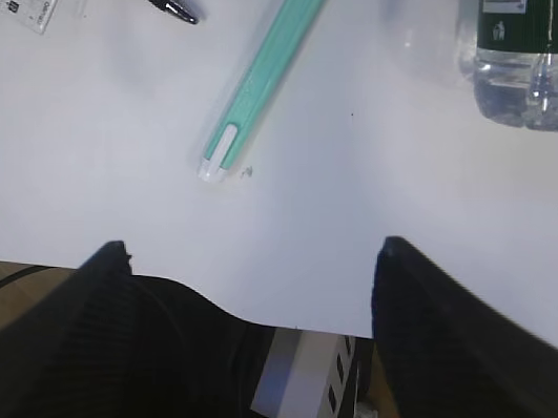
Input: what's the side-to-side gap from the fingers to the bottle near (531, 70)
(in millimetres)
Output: Should be 101 millimetres right.
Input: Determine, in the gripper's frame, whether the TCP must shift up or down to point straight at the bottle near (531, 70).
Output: Go up.
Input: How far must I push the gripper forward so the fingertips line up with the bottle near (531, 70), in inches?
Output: Approx. 3.0 inches.
